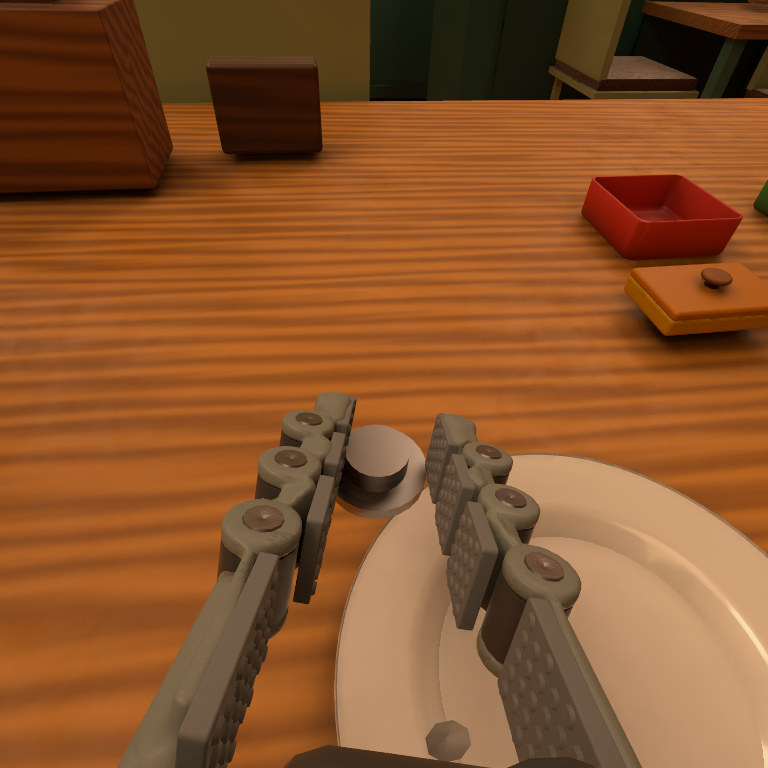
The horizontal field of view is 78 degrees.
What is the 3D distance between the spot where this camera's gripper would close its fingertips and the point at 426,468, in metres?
0.02

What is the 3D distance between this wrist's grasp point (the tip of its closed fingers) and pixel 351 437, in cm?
2.0

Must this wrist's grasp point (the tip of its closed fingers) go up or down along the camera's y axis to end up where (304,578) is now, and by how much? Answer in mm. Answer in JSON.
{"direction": "down", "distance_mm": 17}

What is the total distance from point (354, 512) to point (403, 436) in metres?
0.03

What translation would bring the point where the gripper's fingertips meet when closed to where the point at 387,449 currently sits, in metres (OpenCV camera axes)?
(-0.001, -0.001, 0.011)

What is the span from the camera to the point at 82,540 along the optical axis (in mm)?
247

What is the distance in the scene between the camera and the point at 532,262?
46.2 cm

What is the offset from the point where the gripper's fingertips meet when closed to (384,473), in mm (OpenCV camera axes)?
(-2, 5, 5)

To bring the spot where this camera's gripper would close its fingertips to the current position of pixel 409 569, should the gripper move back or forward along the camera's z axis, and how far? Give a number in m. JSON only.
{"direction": "forward", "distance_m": 0.076}

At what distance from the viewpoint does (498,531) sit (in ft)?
0.34

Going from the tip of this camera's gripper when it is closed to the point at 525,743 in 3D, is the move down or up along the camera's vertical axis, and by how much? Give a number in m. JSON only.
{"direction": "down", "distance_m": 0.036}

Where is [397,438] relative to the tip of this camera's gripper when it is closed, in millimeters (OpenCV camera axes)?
(2, -5, 15)

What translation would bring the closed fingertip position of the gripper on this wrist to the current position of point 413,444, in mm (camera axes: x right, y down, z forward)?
(8, -1, 25)

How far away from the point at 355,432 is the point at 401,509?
0.099ft

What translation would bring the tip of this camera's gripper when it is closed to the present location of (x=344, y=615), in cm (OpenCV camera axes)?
(-2.0, 7.7, 5.7)

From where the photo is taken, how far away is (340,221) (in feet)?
1.68

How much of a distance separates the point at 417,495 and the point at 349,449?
28 millimetres

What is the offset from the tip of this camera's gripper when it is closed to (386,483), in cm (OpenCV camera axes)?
(-0.2, 0.9, 0.7)

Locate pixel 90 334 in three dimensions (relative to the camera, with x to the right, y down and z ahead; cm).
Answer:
(-22.8, -3.8, 36.5)

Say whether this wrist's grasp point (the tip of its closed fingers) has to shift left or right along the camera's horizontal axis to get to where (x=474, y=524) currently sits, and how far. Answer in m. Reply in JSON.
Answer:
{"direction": "right", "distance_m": 0.018}
